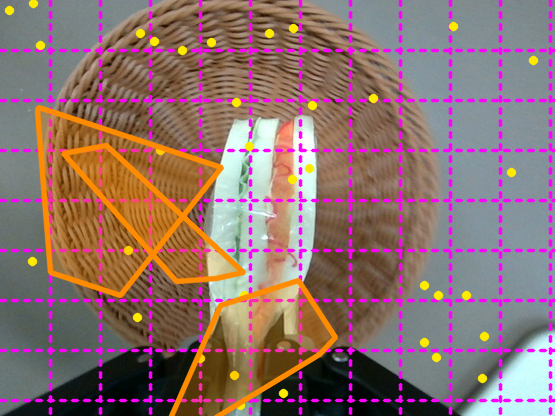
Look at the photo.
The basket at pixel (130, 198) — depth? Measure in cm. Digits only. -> 29.5
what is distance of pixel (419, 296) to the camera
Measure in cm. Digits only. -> 31.4
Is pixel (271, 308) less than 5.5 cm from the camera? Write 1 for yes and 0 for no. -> 0
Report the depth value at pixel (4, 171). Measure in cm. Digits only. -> 30.6
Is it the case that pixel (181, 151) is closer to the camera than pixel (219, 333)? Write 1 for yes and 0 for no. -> 0
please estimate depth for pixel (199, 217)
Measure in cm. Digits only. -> 29.2
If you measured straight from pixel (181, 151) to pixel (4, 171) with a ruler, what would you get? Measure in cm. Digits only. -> 17.1
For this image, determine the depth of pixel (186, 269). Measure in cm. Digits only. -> 30.2
